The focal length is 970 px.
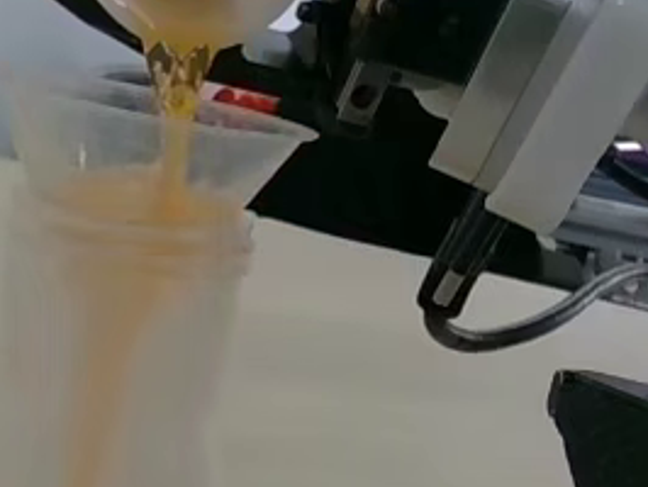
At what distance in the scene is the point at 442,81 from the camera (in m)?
0.197

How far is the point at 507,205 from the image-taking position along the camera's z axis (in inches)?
7.72

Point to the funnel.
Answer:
(154, 135)

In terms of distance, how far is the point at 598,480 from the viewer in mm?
96

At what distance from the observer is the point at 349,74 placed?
7.97 inches

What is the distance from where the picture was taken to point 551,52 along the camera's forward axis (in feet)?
0.617

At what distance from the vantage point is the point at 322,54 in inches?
8.51

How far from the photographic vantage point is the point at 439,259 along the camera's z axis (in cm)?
22.4

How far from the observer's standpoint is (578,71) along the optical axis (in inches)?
7.31

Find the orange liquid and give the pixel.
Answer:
(171, 81)
